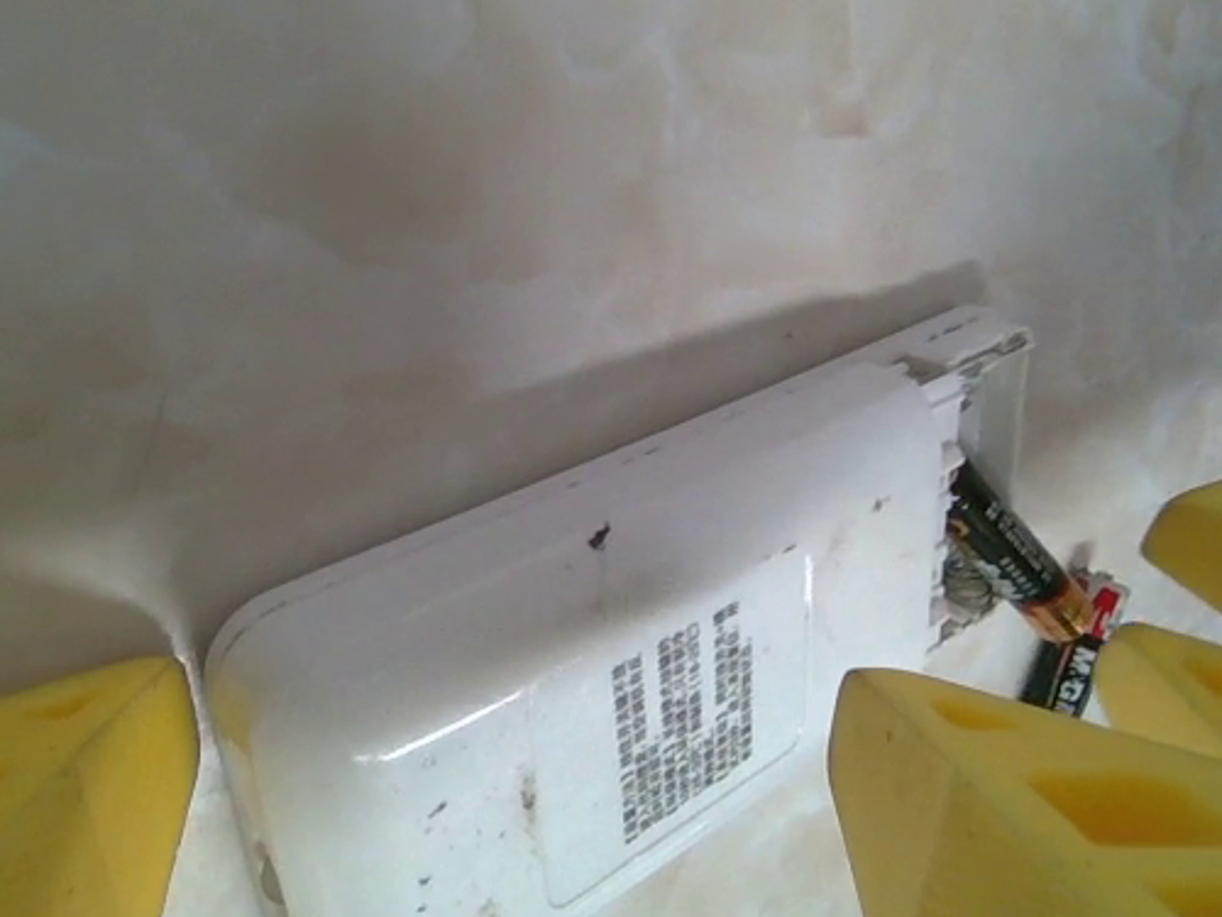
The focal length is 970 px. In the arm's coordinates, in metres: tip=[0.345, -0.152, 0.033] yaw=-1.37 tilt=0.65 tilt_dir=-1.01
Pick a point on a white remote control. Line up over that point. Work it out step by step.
White remote control: pixel (551, 622)
Where the gripper would land: (512, 709)
Error right in the image ~ 0.006 m
Error up in the image ~ 0.007 m
Image right, in the arm's axes = (cos(yaw), sin(yaw)) = (cos(-1.37), sin(-1.37)) = (0.199, -0.980)
Image up, in the arm's axes = (-sin(yaw), cos(yaw)) = (0.980, 0.199)
Move = error right * image right + error up * image up = 0.006 * (0.199, -0.980) + 0.007 * (0.980, 0.199) = (0.008, -0.004) m
Goal = tip + move = (0.345, -0.152) + (0.008, -0.004) = (0.353, -0.156) m
Distance to move = sqrt(0.008**2 + (-0.004)**2) = 0.009 m
Already lined up (within 0.02 m)? 0.009 < 0.02, so yes
